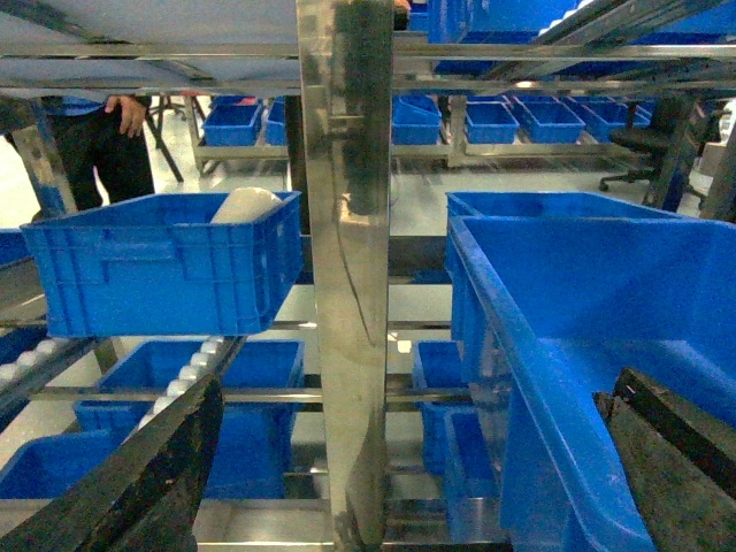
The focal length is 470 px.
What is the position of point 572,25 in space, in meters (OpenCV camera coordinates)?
(0.182, -0.249, 0.442)

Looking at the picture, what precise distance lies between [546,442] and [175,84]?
668mm

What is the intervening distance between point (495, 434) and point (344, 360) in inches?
6.62

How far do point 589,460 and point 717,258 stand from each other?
1.757 ft

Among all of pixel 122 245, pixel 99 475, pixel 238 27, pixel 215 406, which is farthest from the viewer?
pixel 122 245

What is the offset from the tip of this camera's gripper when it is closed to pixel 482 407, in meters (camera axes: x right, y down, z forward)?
(0.085, 0.088, 0.330)

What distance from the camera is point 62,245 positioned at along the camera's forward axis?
0.619 metres

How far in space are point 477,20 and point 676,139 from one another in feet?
2.123

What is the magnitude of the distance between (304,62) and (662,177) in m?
1.052

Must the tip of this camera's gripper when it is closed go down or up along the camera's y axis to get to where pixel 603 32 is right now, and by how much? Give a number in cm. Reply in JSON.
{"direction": "up", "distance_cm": 24.4}

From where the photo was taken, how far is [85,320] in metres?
0.655

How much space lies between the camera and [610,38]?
1.389 ft

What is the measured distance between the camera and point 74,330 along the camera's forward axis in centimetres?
65.7

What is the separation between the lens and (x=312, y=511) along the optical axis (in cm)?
37.7

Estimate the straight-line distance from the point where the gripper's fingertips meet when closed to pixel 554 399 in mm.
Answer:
147

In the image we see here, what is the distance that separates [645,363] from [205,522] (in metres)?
0.524

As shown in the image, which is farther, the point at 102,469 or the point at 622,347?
the point at 622,347

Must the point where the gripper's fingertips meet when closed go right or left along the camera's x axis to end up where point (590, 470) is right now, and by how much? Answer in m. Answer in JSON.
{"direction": "right", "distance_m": 0.072}

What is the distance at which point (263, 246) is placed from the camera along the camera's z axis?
669 millimetres

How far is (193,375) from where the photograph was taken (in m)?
0.584

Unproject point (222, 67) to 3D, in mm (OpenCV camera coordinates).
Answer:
(-180, -253, 534)

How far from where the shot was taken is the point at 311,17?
18.6 centimetres

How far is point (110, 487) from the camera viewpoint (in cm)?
6.7

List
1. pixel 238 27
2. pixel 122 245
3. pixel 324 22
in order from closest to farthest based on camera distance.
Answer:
pixel 324 22, pixel 238 27, pixel 122 245

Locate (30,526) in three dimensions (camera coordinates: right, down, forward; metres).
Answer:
(-0.046, 0.032, 0.062)

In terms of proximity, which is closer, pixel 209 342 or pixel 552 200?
pixel 209 342
